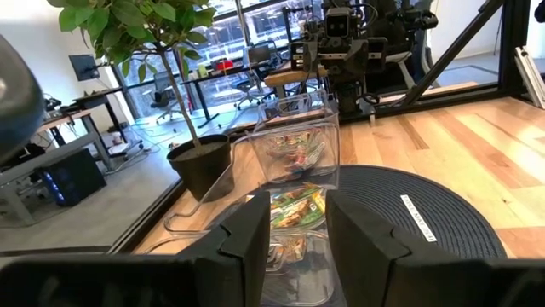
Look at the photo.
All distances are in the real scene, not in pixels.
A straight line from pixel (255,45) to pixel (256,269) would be 4.88 metres long.
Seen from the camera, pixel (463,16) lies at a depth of 3.58 metres.
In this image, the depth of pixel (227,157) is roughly 0.52 metres.
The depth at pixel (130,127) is 4.81 metres.
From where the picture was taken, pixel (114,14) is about 0.36 metres away.
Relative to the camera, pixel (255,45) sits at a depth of 4.58 metres.
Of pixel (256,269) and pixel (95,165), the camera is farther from pixel (95,165).
